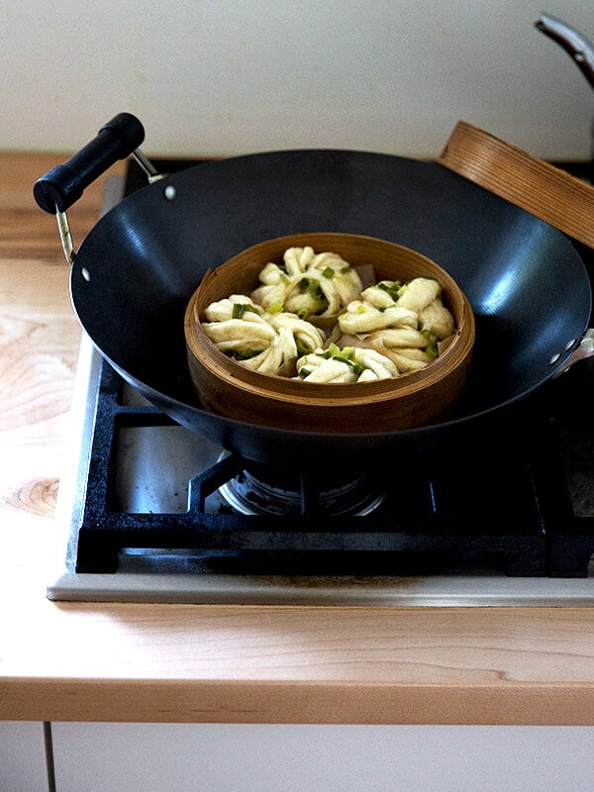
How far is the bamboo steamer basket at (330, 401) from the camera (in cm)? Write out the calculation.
Opposite edges: (184, 334), (475, 334)
Actual size ≈ 22.6 cm
Apparent size = 475 − 184 = 291 px
Focal length ≈ 1010 px
Depth = focal length × actual size / apparent size = 1010 × 22.6 / 291 = 78.4 cm
